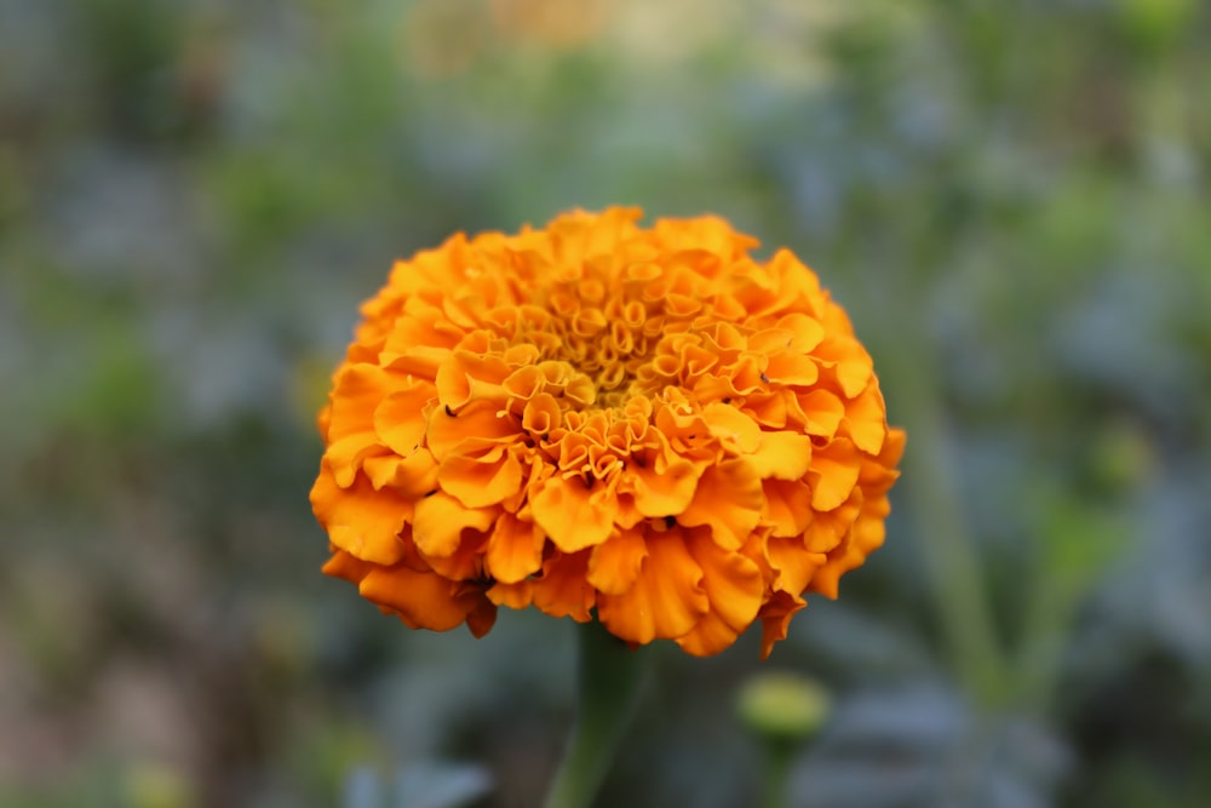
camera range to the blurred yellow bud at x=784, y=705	27 centimeters
